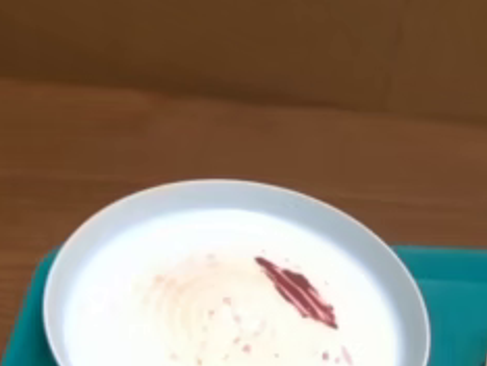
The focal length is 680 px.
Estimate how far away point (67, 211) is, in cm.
41.9
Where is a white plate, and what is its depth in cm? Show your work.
Pixel: (234, 308)
Edge pixels: (44, 322), (425, 322)
Size in pixels = 425 - 44 = 381 px
Real size ≈ 18.1 cm
Distance = focal length × real size / size in pixels = 680 × 18.1 / 381 = 32.3 cm
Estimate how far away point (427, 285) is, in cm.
39.5
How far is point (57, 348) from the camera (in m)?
0.29
